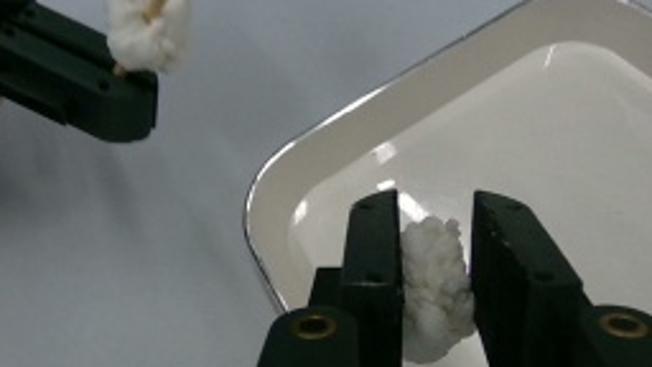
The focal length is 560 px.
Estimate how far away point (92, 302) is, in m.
0.185
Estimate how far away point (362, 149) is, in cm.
19.2
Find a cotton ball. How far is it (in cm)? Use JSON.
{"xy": [148, 42], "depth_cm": 12.8}
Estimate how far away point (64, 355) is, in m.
0.175
